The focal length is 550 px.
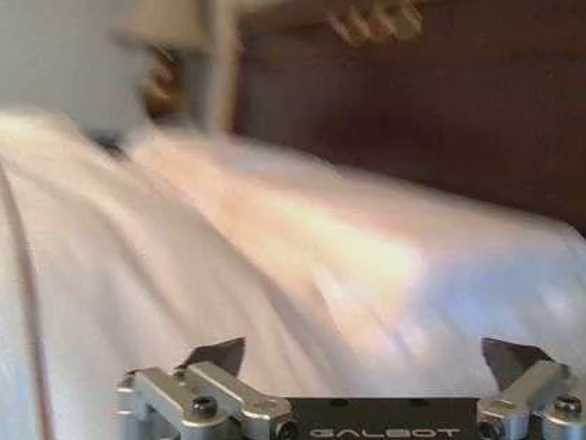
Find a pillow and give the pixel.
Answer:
(360, 249)

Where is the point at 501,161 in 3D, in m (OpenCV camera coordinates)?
(0.403, -0.113, 1.019)

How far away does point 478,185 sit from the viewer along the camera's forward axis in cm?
107.0

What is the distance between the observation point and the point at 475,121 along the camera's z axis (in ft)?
3.552

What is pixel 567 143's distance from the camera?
895 millimetres

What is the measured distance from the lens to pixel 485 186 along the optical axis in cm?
105.6

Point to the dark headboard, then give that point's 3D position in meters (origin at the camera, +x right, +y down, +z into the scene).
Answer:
(500, 111), at (0.402, -0.211, 1.024)

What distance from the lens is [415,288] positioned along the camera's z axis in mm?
573

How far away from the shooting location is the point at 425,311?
1.879 ft

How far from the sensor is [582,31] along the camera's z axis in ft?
2.883

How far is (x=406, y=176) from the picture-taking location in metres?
1.264
